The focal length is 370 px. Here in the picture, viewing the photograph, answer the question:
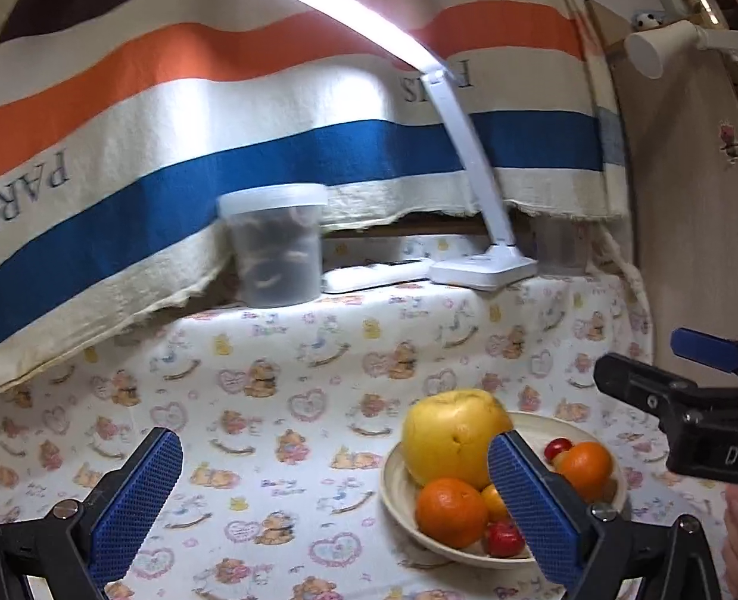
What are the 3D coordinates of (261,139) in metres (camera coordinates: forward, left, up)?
(0.360, 0.113, 0.177)

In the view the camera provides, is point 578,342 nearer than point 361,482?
No

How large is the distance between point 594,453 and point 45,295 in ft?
1.45

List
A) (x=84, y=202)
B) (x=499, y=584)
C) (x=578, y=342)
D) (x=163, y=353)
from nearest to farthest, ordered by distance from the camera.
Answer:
(x=499, y=584) → (x=84, y=202) → (x=163, y=353) → (x=578, y=342)

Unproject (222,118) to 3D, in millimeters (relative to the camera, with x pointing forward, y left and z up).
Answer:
(320, 144, 189)

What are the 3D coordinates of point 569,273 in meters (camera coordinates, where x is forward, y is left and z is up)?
(0.416, -0.255, 0.037)

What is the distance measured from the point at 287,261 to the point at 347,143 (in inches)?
5.39

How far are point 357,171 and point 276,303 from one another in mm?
154

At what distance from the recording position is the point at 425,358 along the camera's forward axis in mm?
349

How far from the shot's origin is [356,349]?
1.076 ft

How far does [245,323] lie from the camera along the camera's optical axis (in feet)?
0.98

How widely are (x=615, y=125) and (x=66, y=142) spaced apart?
0.54 m

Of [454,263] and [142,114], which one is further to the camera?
[454,263]

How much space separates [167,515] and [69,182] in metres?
0.29

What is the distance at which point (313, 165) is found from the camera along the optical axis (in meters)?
0.36

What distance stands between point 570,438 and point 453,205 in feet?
0.98

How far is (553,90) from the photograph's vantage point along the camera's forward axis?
1.024 ft

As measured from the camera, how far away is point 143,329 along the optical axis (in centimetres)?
27.5

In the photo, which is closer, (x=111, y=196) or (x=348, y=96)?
(x=111, y=196)

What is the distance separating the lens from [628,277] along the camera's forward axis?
16.13 inches

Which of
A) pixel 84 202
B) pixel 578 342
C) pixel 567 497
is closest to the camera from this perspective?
pixel 567 497

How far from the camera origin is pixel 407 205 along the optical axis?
0.43 metres

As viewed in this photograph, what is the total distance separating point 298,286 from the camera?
32.7cm
